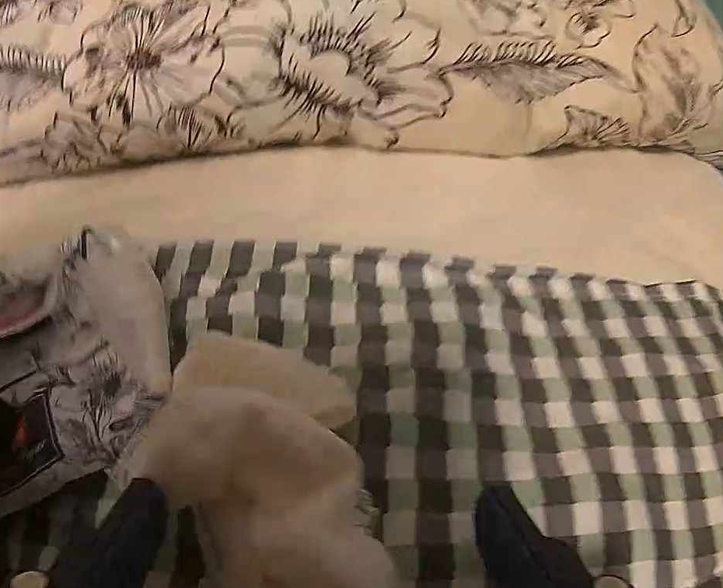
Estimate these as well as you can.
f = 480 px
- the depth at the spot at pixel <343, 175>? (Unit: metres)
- 0.277 metres.
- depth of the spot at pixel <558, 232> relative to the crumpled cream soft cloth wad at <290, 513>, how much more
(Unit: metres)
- 0.145 metres.
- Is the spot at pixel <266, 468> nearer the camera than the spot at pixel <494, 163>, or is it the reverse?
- The spot at pixel <266, 468>.
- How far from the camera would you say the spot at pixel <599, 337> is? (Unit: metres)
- 0.176 metres.
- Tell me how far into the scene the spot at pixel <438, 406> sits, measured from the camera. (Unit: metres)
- 0.152 metres.
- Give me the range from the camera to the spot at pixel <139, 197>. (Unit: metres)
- 0.265 metres.
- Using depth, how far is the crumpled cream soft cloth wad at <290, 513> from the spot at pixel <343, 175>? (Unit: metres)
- 0.216 metres.
